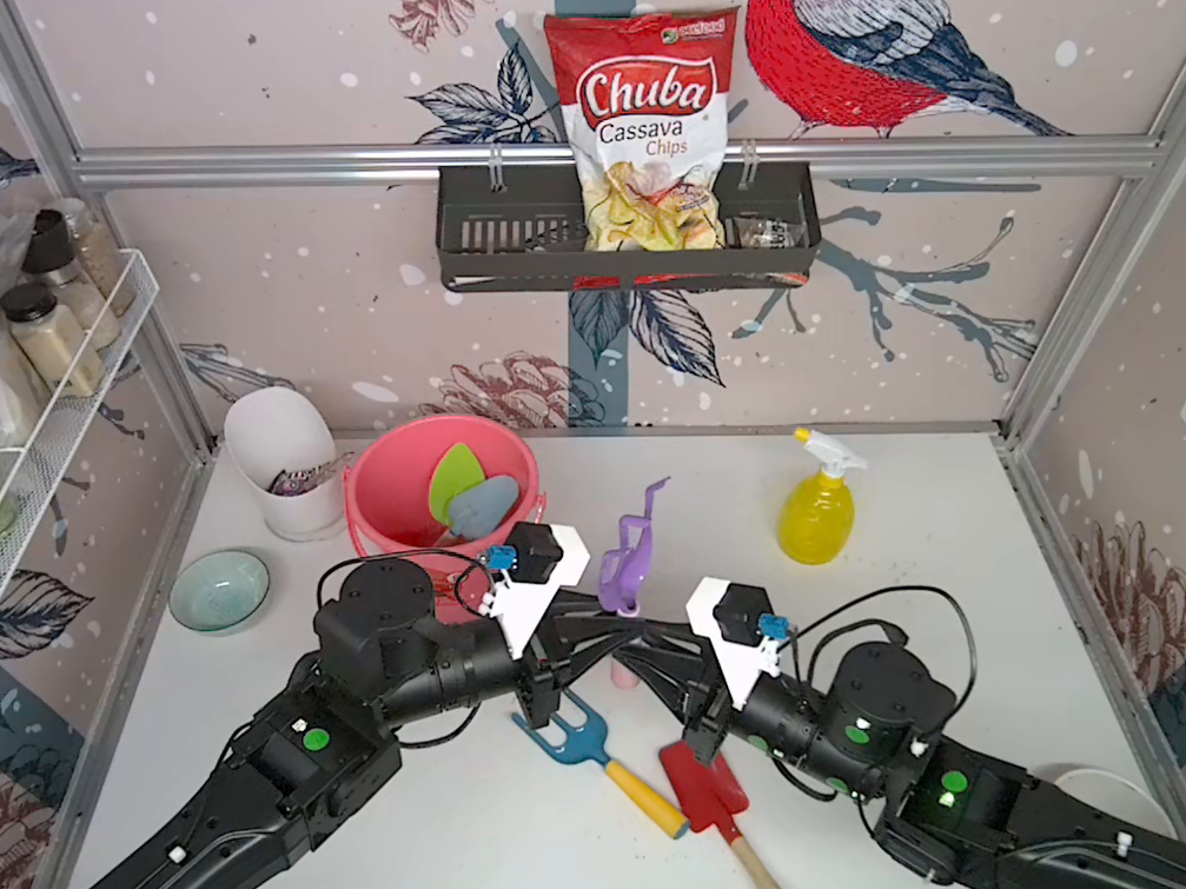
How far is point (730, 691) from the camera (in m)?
0.587
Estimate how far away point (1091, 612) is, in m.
1.099
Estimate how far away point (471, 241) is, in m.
0.951
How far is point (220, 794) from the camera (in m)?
0.498
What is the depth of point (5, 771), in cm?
86.2
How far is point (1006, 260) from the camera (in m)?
1.102
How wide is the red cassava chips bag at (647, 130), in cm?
15.8
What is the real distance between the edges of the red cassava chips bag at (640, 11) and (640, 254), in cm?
22.0
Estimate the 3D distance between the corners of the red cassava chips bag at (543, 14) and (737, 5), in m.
0.183
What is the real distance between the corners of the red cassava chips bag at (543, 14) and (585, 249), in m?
0.219
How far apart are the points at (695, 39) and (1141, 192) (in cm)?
56.1
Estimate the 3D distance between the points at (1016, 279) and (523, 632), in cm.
90.9
